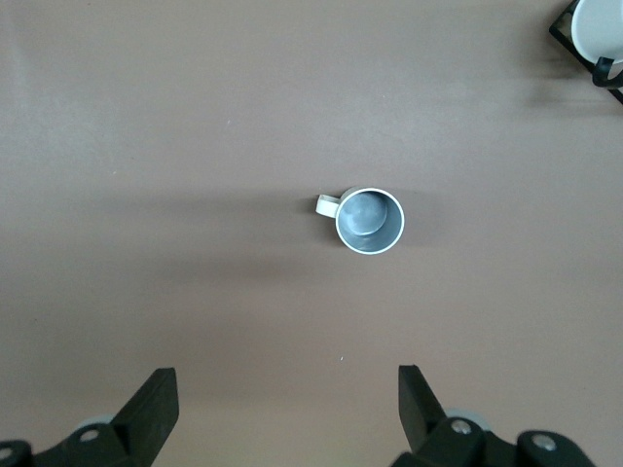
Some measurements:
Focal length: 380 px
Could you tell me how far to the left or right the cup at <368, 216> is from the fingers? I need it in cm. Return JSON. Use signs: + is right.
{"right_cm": 9.3}
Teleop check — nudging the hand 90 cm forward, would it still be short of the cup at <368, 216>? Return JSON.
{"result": false}
